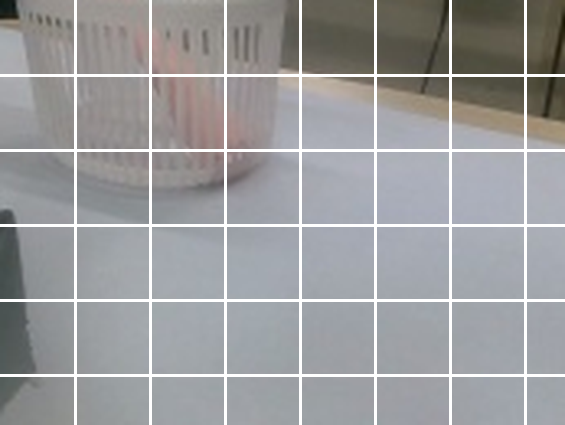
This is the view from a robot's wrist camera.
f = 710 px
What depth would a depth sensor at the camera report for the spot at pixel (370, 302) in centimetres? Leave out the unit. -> 27.3
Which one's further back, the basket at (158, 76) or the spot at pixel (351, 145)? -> spot at pixel (351, 145)
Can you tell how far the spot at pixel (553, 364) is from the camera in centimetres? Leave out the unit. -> 24.2
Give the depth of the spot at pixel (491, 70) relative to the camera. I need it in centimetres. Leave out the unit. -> 149.6
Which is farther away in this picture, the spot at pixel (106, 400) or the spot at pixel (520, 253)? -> spot at pixel (520, 253)
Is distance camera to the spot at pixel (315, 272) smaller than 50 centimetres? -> Yes.
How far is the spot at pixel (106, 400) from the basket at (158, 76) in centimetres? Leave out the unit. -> 15.1
